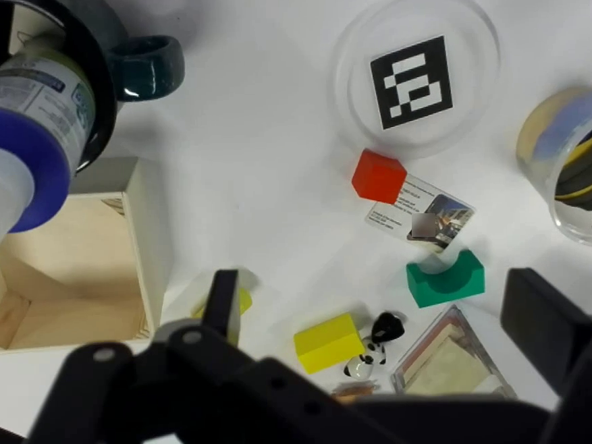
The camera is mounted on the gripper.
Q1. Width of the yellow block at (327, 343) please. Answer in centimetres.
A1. 3.9 cm

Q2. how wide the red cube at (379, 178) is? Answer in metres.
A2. 0.039 m

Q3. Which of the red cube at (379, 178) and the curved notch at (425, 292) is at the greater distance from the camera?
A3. The curved notch

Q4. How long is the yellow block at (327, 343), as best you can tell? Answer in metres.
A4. 0.060 m

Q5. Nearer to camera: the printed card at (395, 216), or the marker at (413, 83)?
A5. The marker

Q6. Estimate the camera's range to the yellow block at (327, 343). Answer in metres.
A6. 0.460 m

